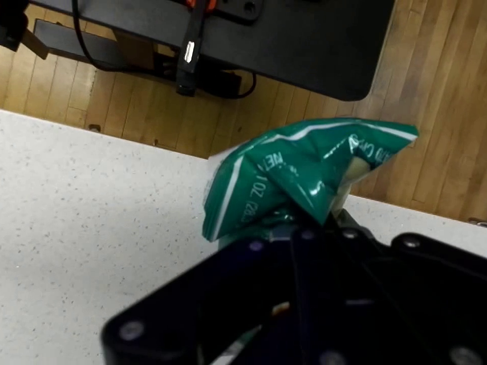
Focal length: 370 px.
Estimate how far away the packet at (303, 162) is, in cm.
14.6
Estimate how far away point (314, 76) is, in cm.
39.6
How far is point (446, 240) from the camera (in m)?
0.46
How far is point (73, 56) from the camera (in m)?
1.04
